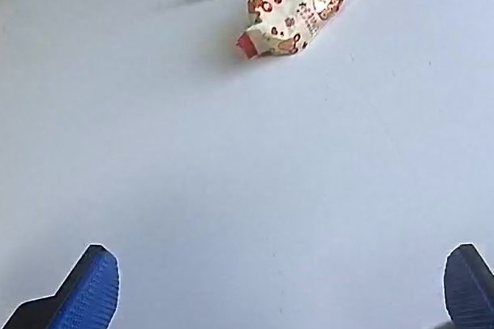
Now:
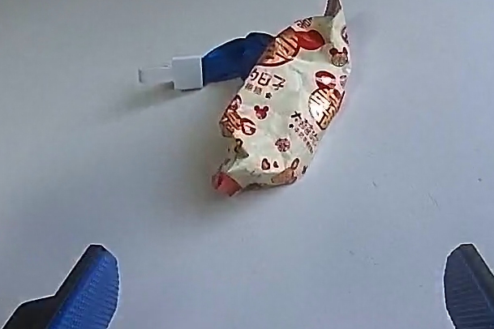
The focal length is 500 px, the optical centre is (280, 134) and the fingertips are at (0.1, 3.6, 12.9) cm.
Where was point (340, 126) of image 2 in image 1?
[337, 23]
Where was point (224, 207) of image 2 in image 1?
[241, 68]
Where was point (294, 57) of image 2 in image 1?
out of view
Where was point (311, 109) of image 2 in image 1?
[314, 3]
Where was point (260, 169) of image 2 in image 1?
[270, 34]
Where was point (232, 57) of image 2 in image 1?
out of view
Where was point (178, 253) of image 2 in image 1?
[200, 99]
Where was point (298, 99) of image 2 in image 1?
out of view
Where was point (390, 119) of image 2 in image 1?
[380, 29]
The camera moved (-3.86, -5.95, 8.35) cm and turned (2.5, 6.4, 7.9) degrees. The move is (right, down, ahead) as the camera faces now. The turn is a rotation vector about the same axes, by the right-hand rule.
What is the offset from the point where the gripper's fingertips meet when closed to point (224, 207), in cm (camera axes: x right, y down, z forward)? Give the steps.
In image 1: (241, 68)
Lens distortion: small
Corrected for the turn = (241, 68) rotated by (-2.5, -6.4, -7.9) degrees = (177, 99)
Disparity in y = 99 - 207 = -108 px
Pixels from centre = 99 - 134 = -35 px
Depth = (focal length · move down - pixels from centre · move ahead) / disparity = (500 · (-5.95) - (-35) · 8.35) / (-108) = (-2975 - (-292.25)) / (-108) = -2682.75 / (-108) = 24.8 cm
Right of the camera = (x - centre x) · depth / focal length = (224 - 280) · 24.8 / 500 = -2.8 cm
Down from the camera = (y - centre y) · depth / focal length = (207 - 134) · 24.8 / 500 = 3.6 cm
From the fingertips = (right, down, depth) - fingertips = (-2.8, 3.6, 24.8) - (0.1, 3.6, 12.9) = (-2.9, 0.0, 11.9) cm
Between the fingers? no
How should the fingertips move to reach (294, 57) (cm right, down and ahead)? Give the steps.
In image 1: out of view, so can't triangulate
Estimated depth ≈ 23.9 cm
Right of the camera = (x - centre x) · depth / focal length = (294 - 280) · 23.9 / 500 = 0.7 cm
Down from the camera = (y - centre y) · depth / focal length = (57 - 134) · 23.9 / 500 = -3.7 cm
From the fingertips = (right, down, depth) - fingertips = (0.7, -3.7, 23.9) - (0.1, 3.6, 12.9) = (0.6, -7.3, 11.0) cm
Between the fingers? no
